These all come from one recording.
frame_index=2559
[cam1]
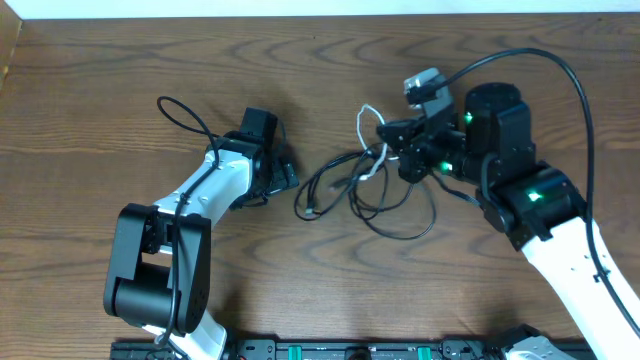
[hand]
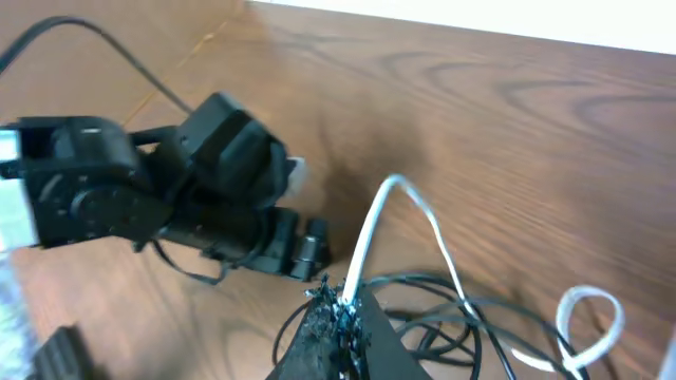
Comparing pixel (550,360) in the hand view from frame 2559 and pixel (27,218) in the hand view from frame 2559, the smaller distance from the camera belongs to pixel (27,218) in the hand view from frame 2559.
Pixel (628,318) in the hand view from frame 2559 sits 29.2cm from the camera.
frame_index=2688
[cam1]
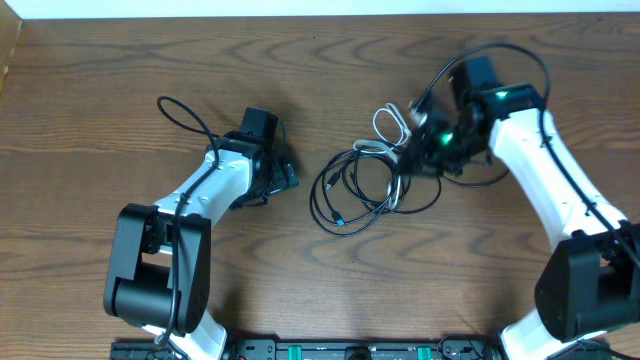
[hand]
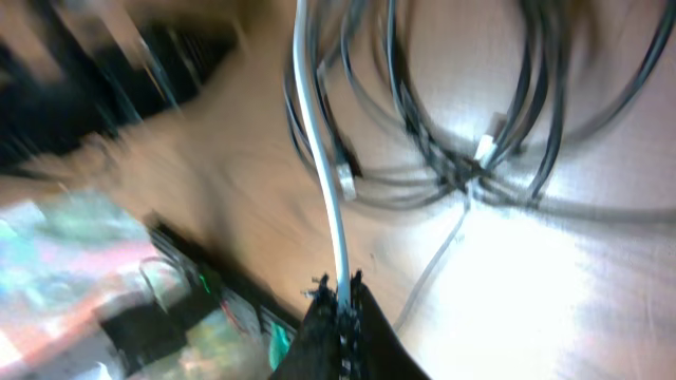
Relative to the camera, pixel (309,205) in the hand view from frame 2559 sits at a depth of 47.8cm.
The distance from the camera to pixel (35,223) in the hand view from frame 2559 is 18.5cm.
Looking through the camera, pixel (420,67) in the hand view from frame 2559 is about 53.2cm away.
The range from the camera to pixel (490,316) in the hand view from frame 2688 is 24.3cm.
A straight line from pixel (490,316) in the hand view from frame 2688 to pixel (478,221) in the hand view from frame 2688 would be 7.7cm long.
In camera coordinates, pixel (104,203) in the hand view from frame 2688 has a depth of 88.9cm.
